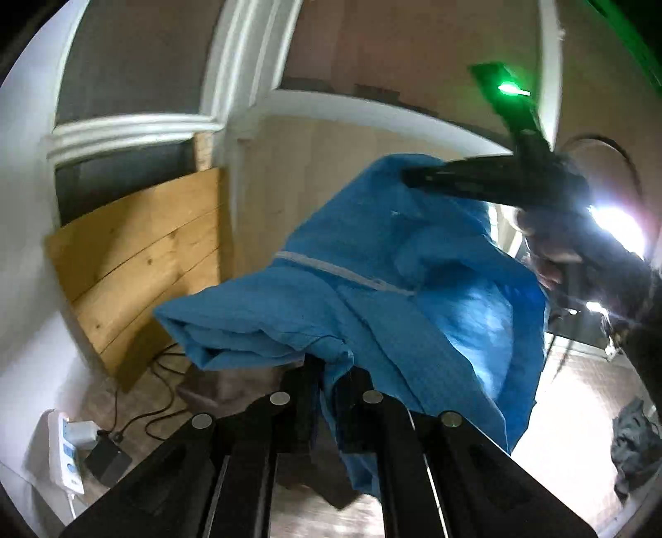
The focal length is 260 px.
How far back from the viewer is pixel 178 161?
42.5 cm

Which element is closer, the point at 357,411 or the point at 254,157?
the point at 357,411

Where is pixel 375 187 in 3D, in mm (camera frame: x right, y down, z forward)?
(27, -52, 138)

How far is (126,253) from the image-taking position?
30.3 cm

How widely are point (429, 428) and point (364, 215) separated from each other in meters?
0.113

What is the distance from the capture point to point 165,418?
286 mm

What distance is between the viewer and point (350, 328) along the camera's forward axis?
11.8 centimetres

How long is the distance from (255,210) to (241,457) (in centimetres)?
49.7

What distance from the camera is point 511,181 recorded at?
3.51 inches

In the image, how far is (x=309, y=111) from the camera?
0.420 m

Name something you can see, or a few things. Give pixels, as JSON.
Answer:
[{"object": "blue jacket", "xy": [414, 290]}]

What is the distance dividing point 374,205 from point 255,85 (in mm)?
507

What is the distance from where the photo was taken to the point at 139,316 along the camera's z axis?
0.347 m

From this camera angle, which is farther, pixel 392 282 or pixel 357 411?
pixel 392 282

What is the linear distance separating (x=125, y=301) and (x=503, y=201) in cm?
46.4

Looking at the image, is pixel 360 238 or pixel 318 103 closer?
pixel 360 238

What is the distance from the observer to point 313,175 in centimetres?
44.2

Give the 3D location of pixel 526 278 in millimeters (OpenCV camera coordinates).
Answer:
(131, 0, 130)
